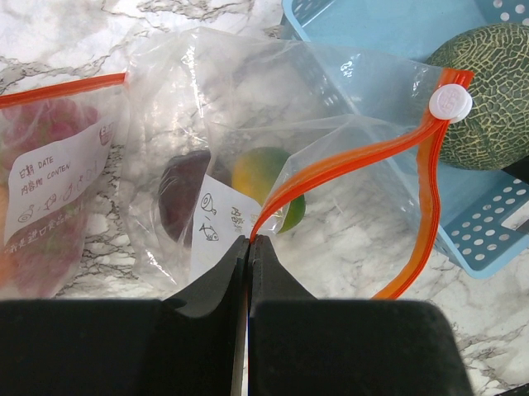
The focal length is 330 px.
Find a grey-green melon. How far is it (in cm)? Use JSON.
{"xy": [489, 140], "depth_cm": 25.3}
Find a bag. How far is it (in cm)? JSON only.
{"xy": [58, 128], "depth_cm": 21.2}
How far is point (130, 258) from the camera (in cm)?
32.7
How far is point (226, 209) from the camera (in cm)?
16.7
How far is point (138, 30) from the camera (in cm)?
29.7
